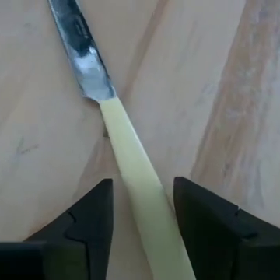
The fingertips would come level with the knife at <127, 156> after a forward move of 13 millimeters.
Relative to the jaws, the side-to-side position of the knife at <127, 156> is 5 millimeters left.
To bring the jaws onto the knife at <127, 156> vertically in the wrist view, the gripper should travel 9 millimeters up.
